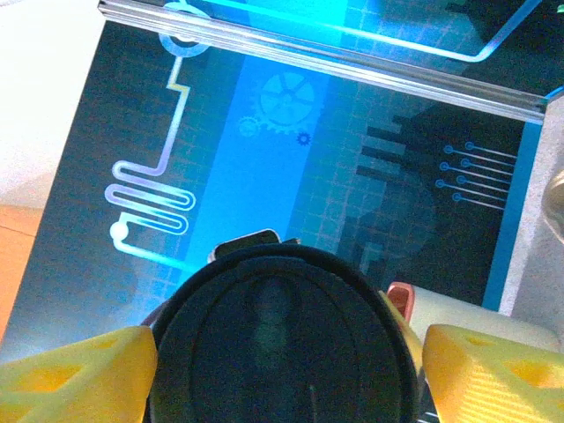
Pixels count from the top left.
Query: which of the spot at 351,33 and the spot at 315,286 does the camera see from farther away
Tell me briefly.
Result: The more distant is the spot at 351,33.
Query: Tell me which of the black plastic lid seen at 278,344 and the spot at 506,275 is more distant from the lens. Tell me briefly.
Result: I'd go with the spot at 506,275.
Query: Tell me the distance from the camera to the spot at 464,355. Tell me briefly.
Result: 7.3 centimeters or so.
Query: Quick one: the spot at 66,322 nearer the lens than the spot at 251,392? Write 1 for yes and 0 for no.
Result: 0
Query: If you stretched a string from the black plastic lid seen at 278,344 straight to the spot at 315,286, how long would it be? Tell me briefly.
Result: Roughly 2.0 centimeters.
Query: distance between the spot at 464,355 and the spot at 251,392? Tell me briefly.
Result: Looks like 5.5 centimeters.
